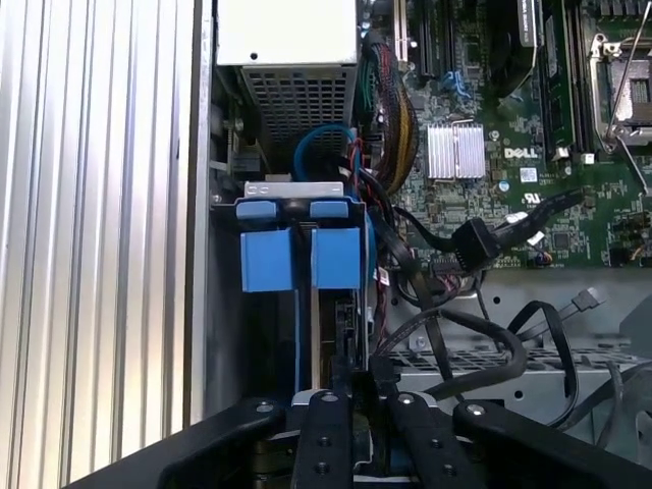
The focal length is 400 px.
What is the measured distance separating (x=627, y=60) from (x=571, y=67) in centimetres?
6.0

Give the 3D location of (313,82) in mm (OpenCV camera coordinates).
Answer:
(-6, -79, 190)

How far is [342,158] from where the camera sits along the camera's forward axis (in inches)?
9.86

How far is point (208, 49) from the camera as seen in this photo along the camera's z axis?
0.569 feet

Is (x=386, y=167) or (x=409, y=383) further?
(x=386, y=167)

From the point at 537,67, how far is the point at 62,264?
1.382 ft

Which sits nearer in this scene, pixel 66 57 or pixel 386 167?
pixel 386 167

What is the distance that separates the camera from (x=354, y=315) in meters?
0.181

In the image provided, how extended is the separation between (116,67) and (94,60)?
0.070 ft

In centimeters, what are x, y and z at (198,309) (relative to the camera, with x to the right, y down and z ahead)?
(-5.2, 2.4, 16.2)

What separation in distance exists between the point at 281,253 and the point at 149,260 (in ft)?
0.663

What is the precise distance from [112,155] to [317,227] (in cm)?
25.1

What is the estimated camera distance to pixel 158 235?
0.334 metres

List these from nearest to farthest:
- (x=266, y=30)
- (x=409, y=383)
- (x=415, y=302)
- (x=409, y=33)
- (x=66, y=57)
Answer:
1. (x=266, y=30)
2. (x=409, y=383)
3. (x=415, y=302)
4. (x=409, y=33)
5. (x=66, y=57)

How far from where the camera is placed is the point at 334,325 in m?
0.179

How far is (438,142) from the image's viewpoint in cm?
31.3

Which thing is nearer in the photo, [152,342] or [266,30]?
[266,30]

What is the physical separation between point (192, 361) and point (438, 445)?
0.106 m

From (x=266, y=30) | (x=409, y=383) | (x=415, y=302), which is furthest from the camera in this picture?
(x=415, y=302)

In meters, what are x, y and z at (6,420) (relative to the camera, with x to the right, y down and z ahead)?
(-0.256, 0.136, 0.318)

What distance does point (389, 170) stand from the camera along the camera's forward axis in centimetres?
24.8

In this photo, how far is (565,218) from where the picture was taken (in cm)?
31.4

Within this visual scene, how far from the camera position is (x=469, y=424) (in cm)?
10.0
